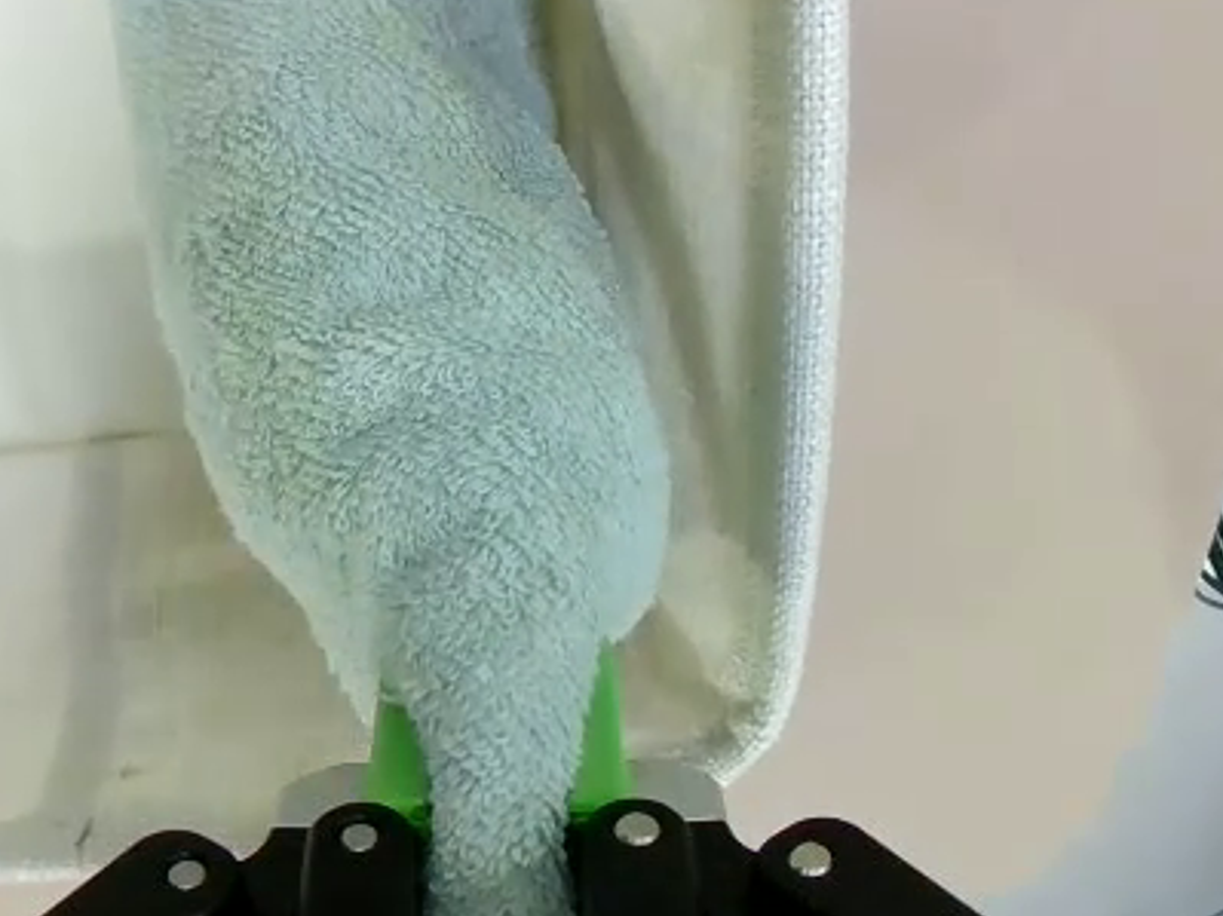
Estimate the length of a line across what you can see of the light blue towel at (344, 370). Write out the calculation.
Actual size ≈ 6.4 cm
Edges: (187, 413), (616, 298)
Apparent size = sqrt((616 - 187)^2 + (413 - 298)^2) = 444 px
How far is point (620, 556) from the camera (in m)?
0.145
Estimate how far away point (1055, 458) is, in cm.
35.9
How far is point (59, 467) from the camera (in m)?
0.275
